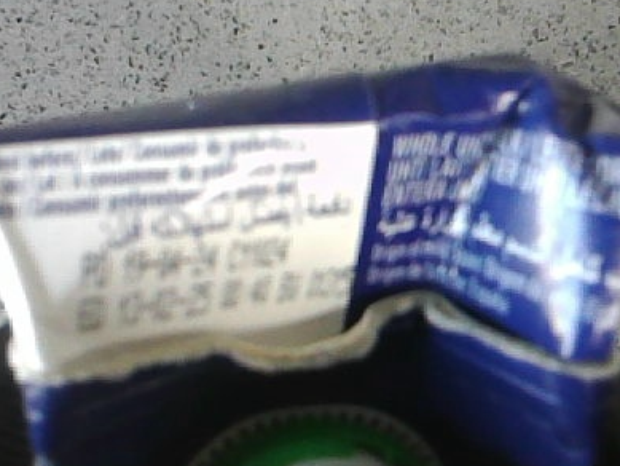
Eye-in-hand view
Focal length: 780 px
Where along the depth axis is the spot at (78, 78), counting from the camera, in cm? 27.5 cm
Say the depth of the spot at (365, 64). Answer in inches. 11.0 in
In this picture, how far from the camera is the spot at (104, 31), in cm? 27.5 cm
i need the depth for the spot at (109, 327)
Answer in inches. 2.9 in
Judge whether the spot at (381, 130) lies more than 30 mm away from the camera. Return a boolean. True
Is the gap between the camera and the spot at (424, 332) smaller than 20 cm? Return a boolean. True
